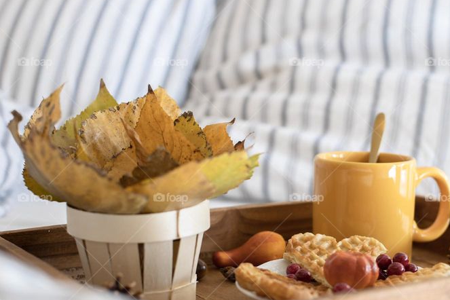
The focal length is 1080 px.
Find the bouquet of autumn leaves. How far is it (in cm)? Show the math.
Pixel: (128, 155)
Endpoints: (20, 147), (256, 163)
Size in pixels = √((256 - 20)² + (163 - 147)²) = 237 px
Physical size ≈ 18.0 cm
Depth = focal length × physical size / size in pixels = 1080 × 18.0 / 237 = 82.0 cm
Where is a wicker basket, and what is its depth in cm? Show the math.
Pixel: (143, 252)
Endpoints: (67, 231), (196, 263)
Size in pixels = √((196 - 67)² + (263 - 231)²) = 133 px
Physical size ≈ 10.2 cm
Depth = focal length × physical size / size in pixels = 1080 × 10.2 / 133 = 82.8 cm
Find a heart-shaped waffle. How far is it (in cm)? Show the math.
Pixel: (323, 248)
Endpoints: (284, 255), (383, 244)
Size in pixels = √((383 - 284)² + (255 - 244)²) = 100 px
Physical size ≈ 8.7 cm
Depth = focal length × physical size / size in pixels = 1080 × 8.7 / 100 = 94.0 cm
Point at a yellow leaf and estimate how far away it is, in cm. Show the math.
Pixel: (73, 177)
Endpoints: (11, 124), (137, 212)
Size in pixels = √((137 - 11)² + (212 - 124)²) = 154 px
Physical size ≈ 11.2 cm
Depth = focal length × physical size / size in pixels = 1080 × 11.2 / 154 = 78.5 cm
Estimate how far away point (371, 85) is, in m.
1.346
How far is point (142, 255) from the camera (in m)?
0.821
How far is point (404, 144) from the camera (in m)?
1.322
